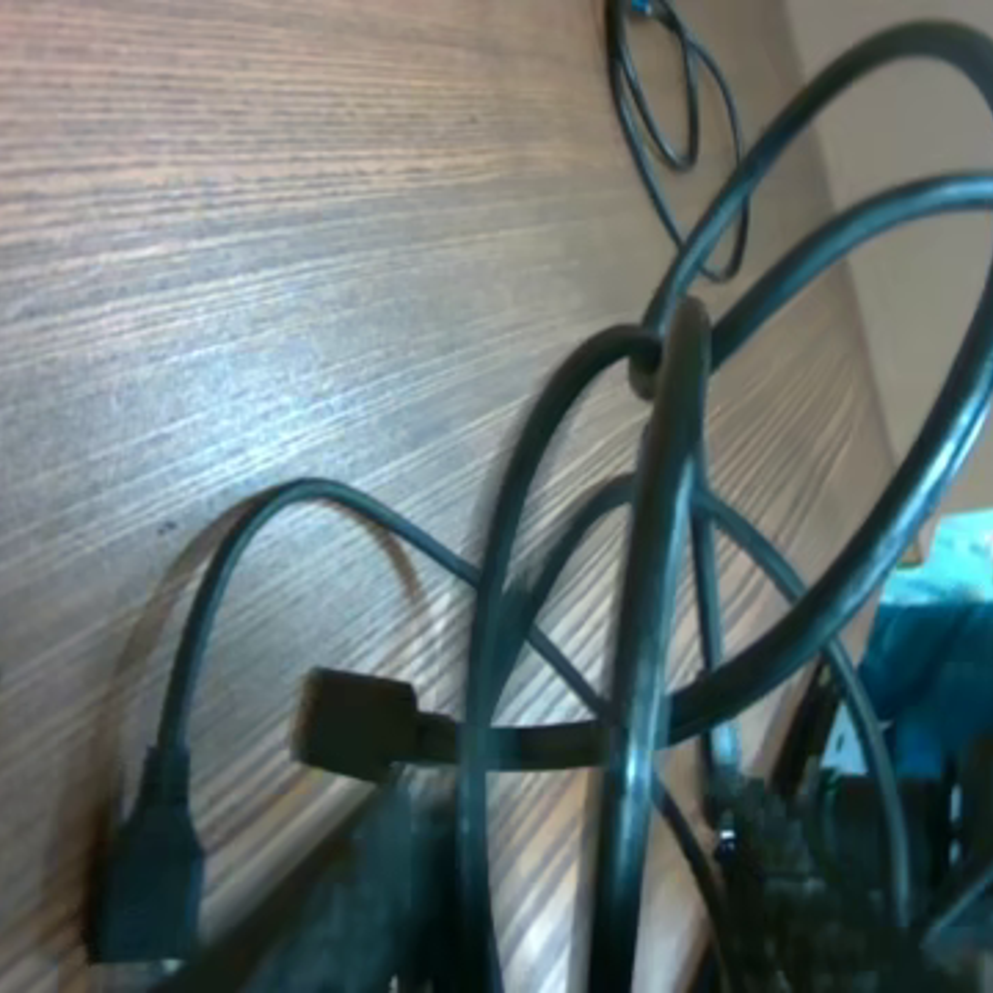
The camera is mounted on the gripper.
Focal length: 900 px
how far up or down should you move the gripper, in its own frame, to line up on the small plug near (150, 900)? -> 8.1 cm down
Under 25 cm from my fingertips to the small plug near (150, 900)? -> yes
